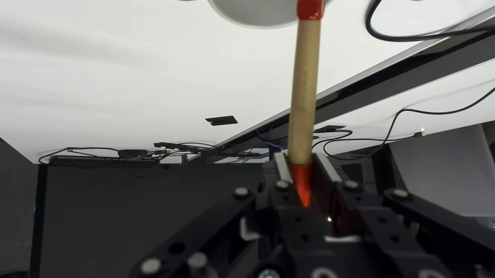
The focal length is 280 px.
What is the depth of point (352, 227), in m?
0.11
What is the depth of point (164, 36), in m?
0.37
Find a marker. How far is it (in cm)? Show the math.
Position in the image: (303, 96)
Opposite edges: (291, 102), (315, 103)
Span in the image = sqrt((315 - 291)^2 + (103 - 102)^2) = 24 px
Actual span: about 1.3 cm
Distance from the camera = focal length * actual span / span in the image = 280 * 1.3 / 24 = 15.2 cm
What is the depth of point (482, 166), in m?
1.28
